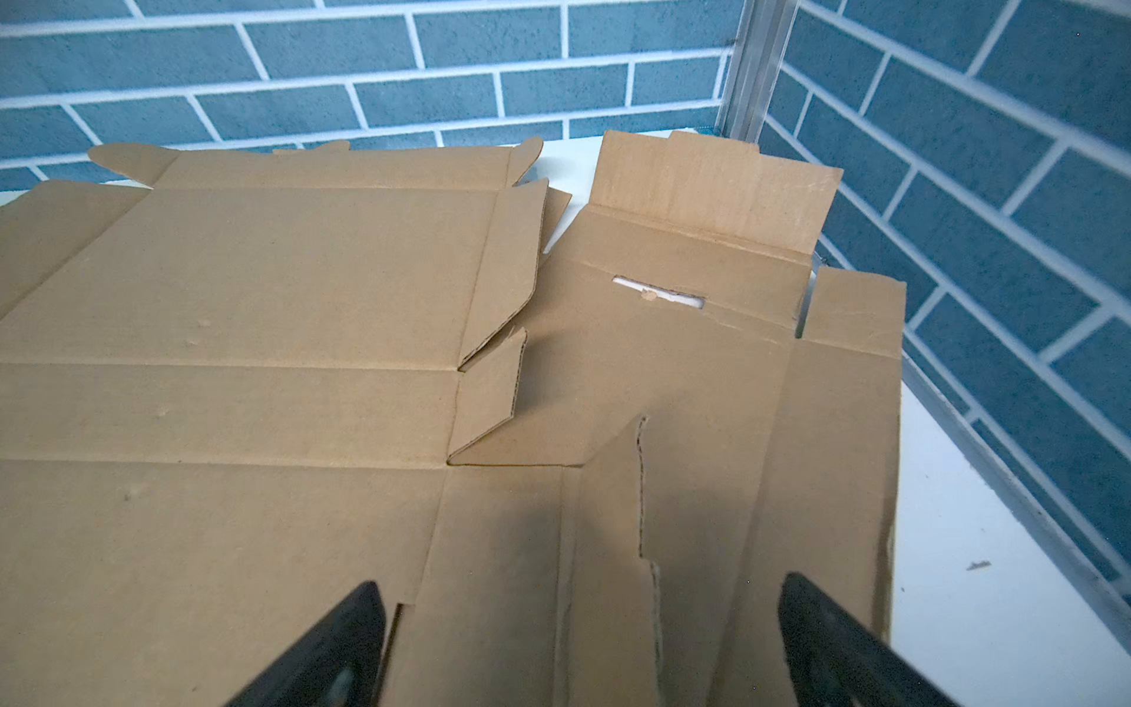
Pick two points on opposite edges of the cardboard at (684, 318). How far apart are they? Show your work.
True span: about 27.3 cm
Opposite edges: (663, 640), (696, 135)
Span in pixels = sqrt((696 - 663)^2 + (640 - 135)^2) = 506 px
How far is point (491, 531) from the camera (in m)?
0.16
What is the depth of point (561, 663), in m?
0.13
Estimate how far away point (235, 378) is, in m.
0.20
